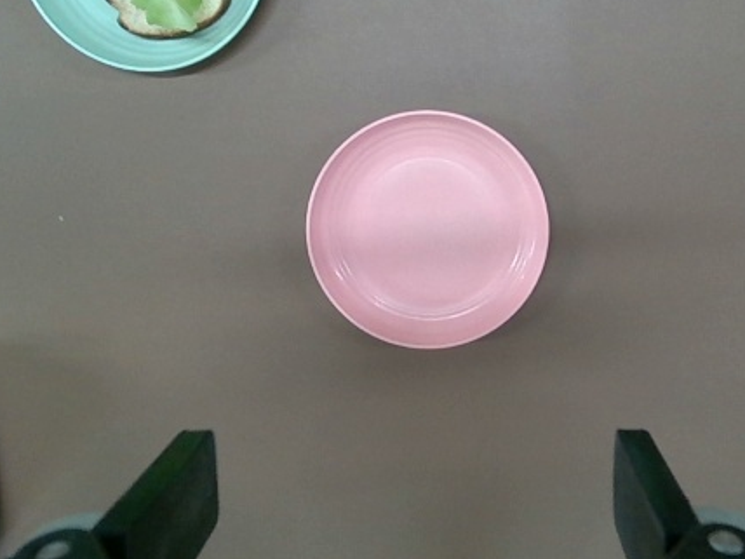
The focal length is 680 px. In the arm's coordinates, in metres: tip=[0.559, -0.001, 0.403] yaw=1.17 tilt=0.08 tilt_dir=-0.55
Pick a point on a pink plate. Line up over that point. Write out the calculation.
Pink plate: pixel (429, 208)
Where the gripper would land: (453, 183)
Offset right in the image ≈ -0.022 m
Offset up in the image ≈ -0.020 m
Image right, in the arm's axes = (cos(yaw), sin(yaw)) = (cos(1.17), sin(1.17)) = (0.390, 0.921)
Image up, in the arm's axes = (-sin(yaw), cos(yaw)) = (-0.921, 0.390)
Move = offset right × image right + offset up × image up = -0.022 × (0.390, 0.921) + (-0.020) × (-0.921, 0.390) = (0.010, -0.028) m
Target = tip + move = (0.559, -0.001) + (0.010, -0.028) = (0.569, -0.029) m
Length of the move = √(0.010² + (-0.028)²) = 0.030 m
Lined up before moving (within 0.02 m)? 0.030 ≥ 0.02, so no
